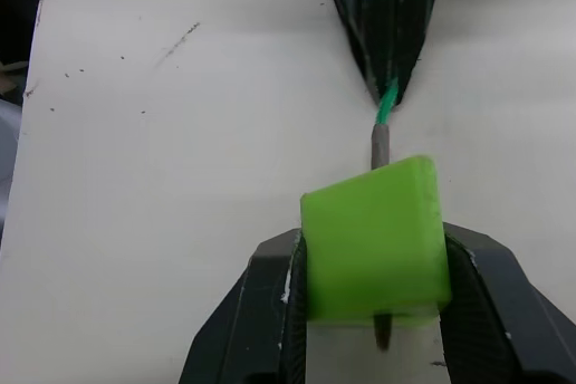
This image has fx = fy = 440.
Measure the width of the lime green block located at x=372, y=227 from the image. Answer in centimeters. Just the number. 2.7
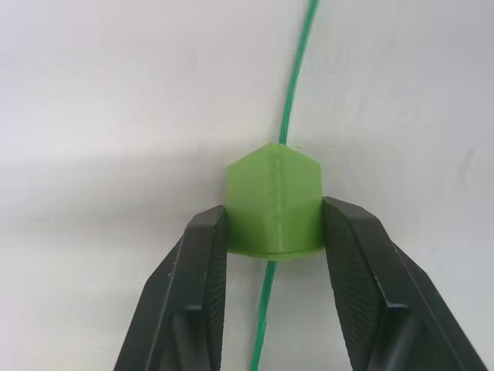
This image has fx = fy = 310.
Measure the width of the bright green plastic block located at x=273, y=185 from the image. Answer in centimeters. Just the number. 2.9
